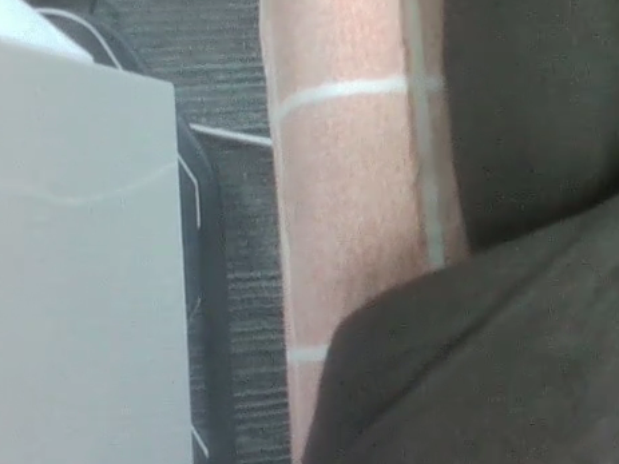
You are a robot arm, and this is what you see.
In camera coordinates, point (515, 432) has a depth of 21.7 centimetres.
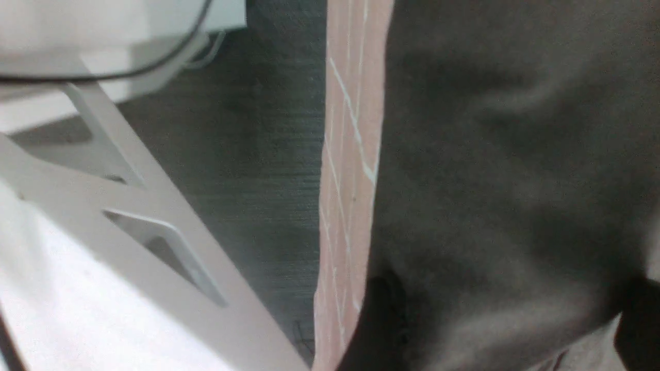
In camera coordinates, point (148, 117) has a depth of 83.9 centimetres.
